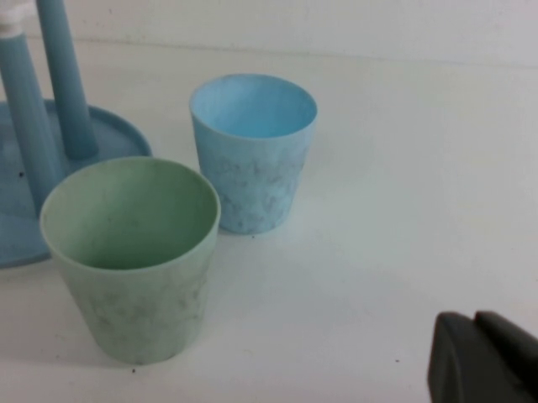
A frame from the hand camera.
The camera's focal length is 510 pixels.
Move the mint cup at (x=129, y=224), not the camera: which way, horizontally, gets it centred in the image?
Right
In the camera's frame, what displacement brings the light blue cup at (x=253, y=119) to where the mint cup at (x=129, y=224) is? Give left/right, up/down and forward/back. [cm]
6.4 centimeters to the left, 7.1 centimeters down and 7.9 centimeters back
Is the mint cup at (x=129, y=224) too wide to fit between gripper fingers opened all the way to 5.7 centimeters?
Yes
Does the light blue cup at (x=253, y=119) come in narrower than 10 centimeters?
Yes
